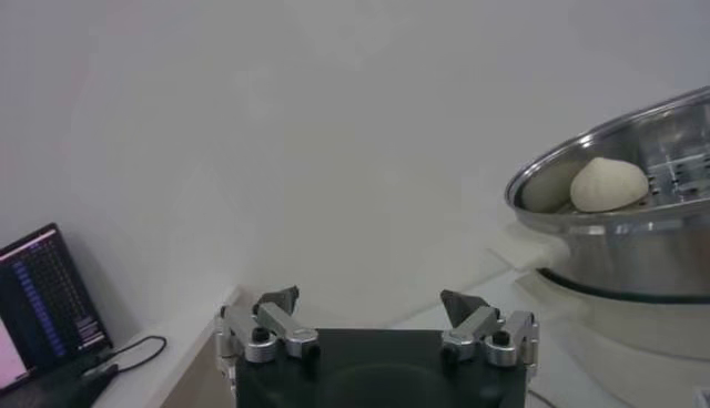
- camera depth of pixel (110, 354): 63.0 cm
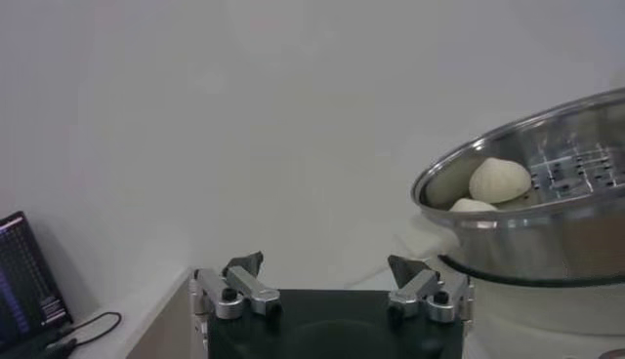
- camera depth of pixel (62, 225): 66.7 cm
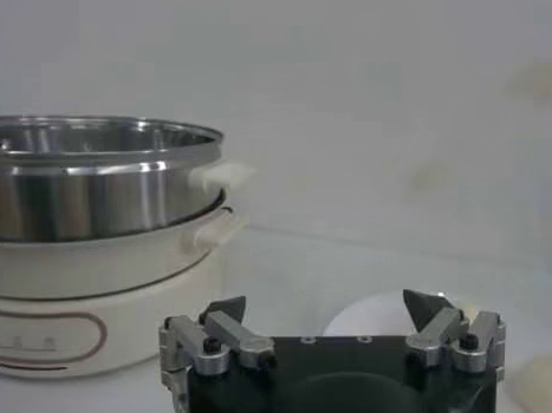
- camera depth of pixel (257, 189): 78.2 cm
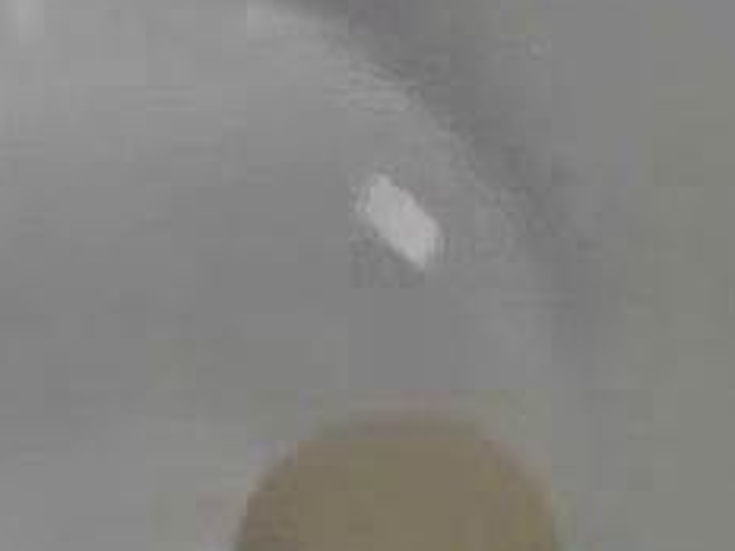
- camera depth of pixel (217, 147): 34.6 cm
